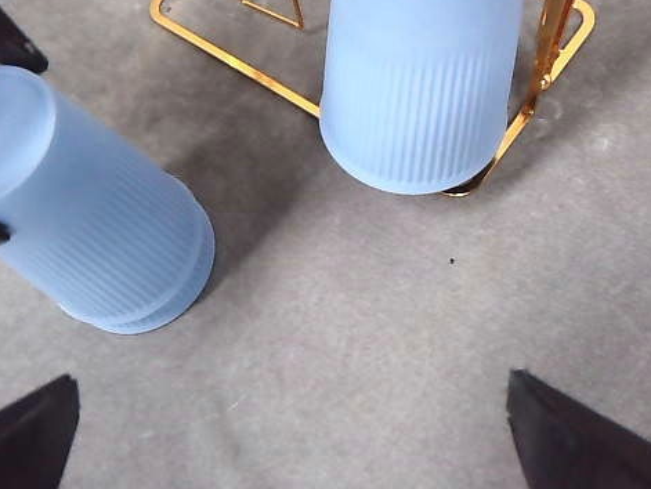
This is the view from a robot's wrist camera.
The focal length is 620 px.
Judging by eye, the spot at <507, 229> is 29.9 cm from the camera.
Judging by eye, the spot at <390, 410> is 27.8 cm from the camera.
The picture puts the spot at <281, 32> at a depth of 36.1 cm.
